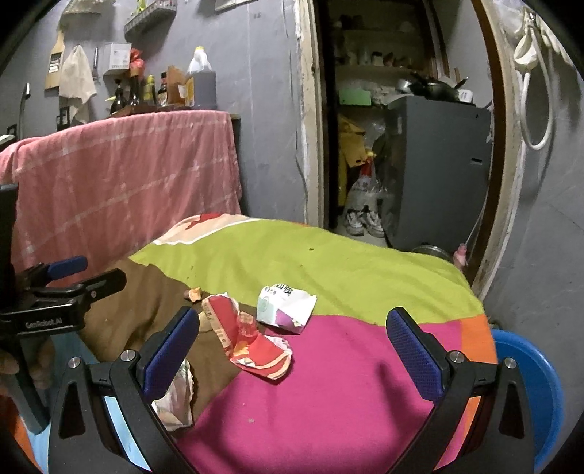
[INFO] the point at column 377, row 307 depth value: 18.3 cm
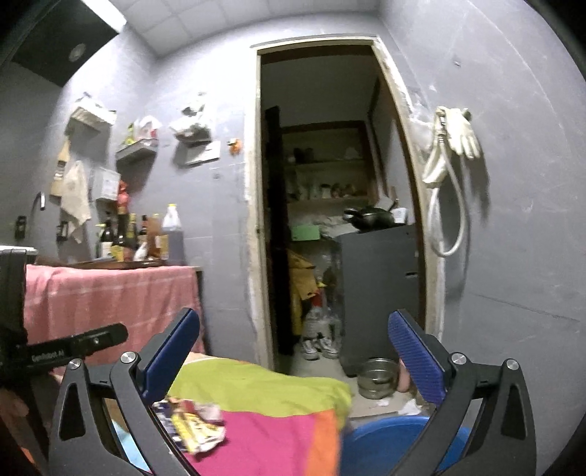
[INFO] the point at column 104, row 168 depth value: 81.0 cm
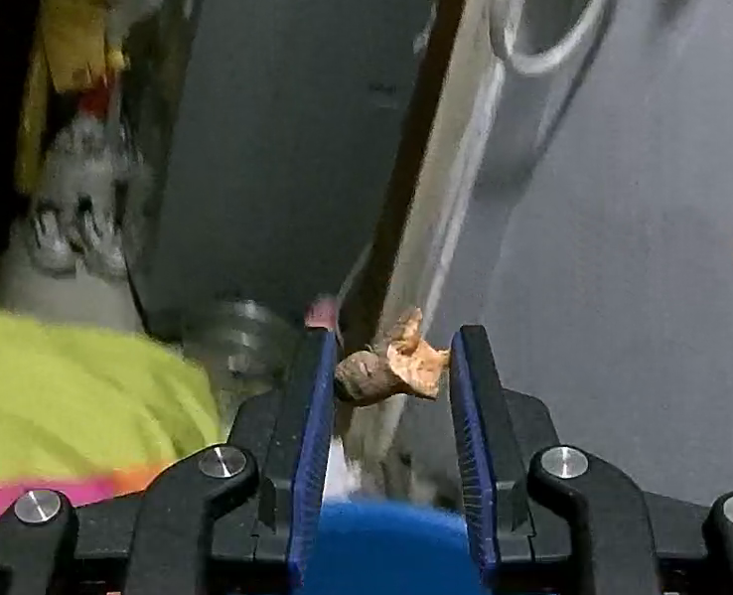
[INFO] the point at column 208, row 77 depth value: 98.5 cm
